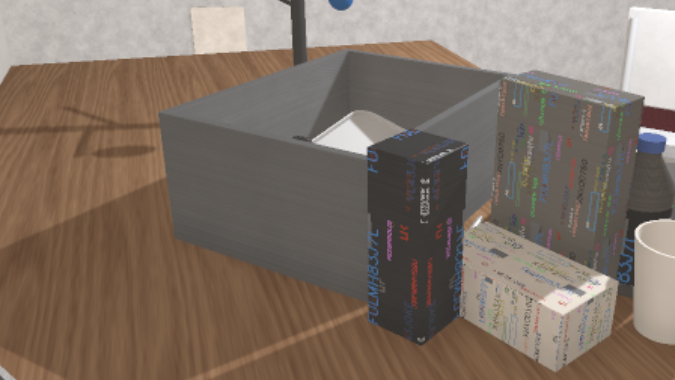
The depth of the box at column 534, row 296 is 67.7cm.
Between the box at column 534, row 296 and the cup at column 674, row 279, the distance is 13.7cm.
Comparing the point at column 26, row 318 with the cup at column 674, row 279, the nearer to the camera is the cup at column 674, row 279.
Between the point at column 311, row 112 and the point at column 538, row 252, the one that lies farther from the camera is the point at column 311, row 112.
